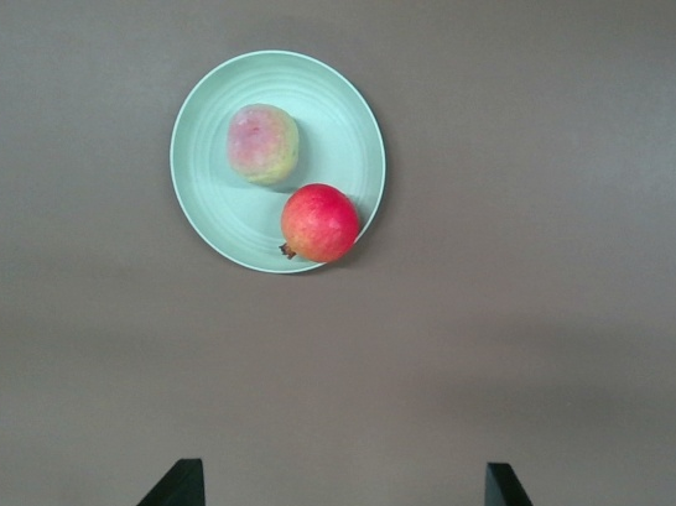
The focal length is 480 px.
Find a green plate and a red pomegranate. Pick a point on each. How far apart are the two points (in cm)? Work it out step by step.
Green plate: pixel (235, 213), depth ≈ 53.1 cm
Red pomegranate: pixel (318, 215), depth ≈ 46.1 cm
Difference in the image plane ≈ 10.2 cm
Depth difference = 53.1 − 46.1 = 7.0 cm
Total distance = √(difference in the image plane² + depth difference²) = √(10.2² + 7.0²) = 12.4 cm
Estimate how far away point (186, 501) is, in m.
0.14
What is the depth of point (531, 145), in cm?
51.2
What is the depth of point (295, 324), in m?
0.56
